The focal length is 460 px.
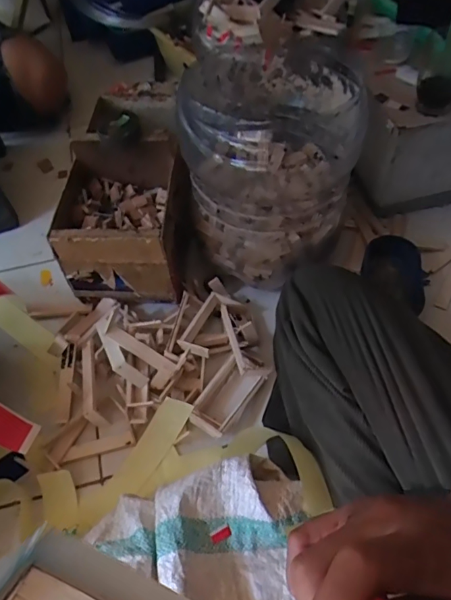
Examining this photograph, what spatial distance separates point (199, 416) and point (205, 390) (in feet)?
0.120

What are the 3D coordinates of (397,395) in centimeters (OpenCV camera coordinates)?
(18.8, 10.5, 49.8)

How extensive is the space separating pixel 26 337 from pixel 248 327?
34.9cm

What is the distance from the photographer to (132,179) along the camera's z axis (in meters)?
0.702

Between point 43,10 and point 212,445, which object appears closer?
point 212,445

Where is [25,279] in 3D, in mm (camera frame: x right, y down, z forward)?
(-342, -35, 781)

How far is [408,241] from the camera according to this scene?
2.446 ft

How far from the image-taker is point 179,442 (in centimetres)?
60.5

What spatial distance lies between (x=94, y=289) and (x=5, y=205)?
265 millimetres

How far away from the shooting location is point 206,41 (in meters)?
0.658

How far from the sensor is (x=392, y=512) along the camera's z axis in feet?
0.722

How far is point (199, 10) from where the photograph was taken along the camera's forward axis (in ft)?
2.154

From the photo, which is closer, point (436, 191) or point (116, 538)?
point (116, 538)

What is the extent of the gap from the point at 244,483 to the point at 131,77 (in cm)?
93.8

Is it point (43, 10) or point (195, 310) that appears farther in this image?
point (43, 10)

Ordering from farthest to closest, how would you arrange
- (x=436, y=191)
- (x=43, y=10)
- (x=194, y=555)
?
1. (x=43, y=10)
2. (x=436, y=191)
3. (x=194, y=555)

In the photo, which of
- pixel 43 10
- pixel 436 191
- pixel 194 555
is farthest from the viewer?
pixel 43 10

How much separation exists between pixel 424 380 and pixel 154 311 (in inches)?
16.15

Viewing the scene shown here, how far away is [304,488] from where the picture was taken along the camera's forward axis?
0.531 meters

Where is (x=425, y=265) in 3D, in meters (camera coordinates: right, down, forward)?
(0.339, -0.059, 0.775)

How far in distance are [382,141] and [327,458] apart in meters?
0.460

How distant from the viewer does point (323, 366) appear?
544 millimetres

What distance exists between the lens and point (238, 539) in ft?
1.594
